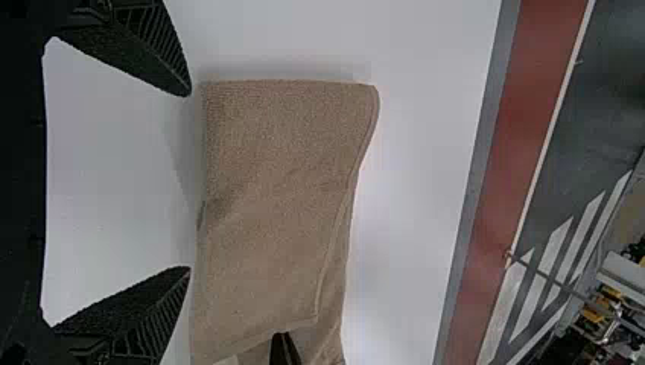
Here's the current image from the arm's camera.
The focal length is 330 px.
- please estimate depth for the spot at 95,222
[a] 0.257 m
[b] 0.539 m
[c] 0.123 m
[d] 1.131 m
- a
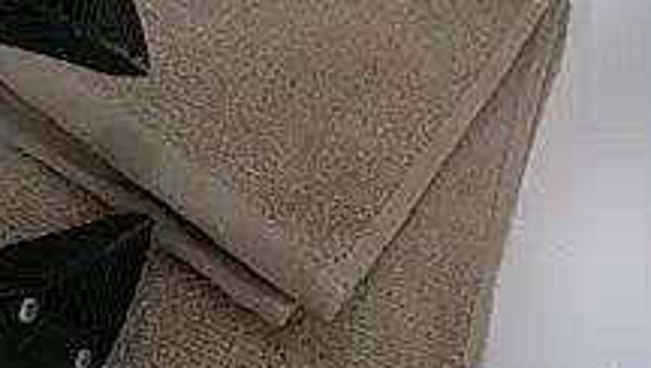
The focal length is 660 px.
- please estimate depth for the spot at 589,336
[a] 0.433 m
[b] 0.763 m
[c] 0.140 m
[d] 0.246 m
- d
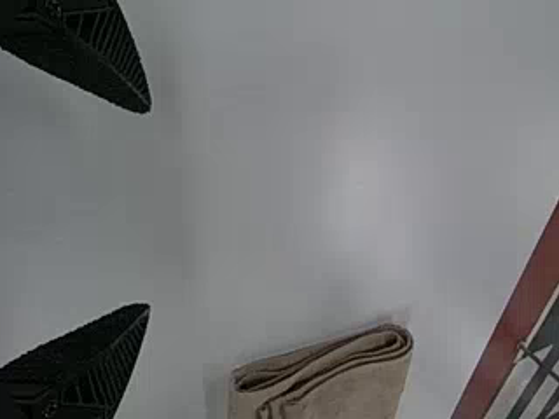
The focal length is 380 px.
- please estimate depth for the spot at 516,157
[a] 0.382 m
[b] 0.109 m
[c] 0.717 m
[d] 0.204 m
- a
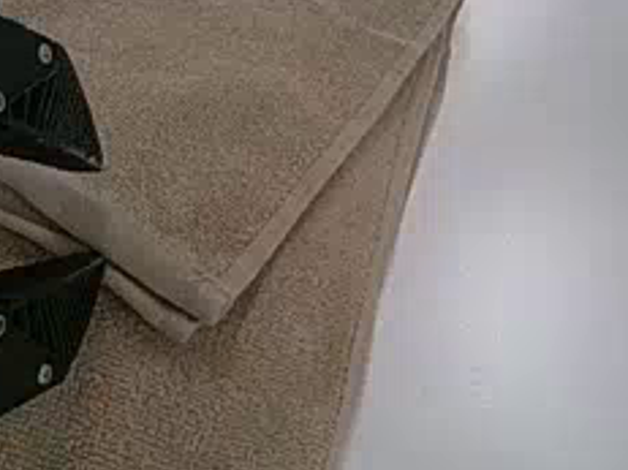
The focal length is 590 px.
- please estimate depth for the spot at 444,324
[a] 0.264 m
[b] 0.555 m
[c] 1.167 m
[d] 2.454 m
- a
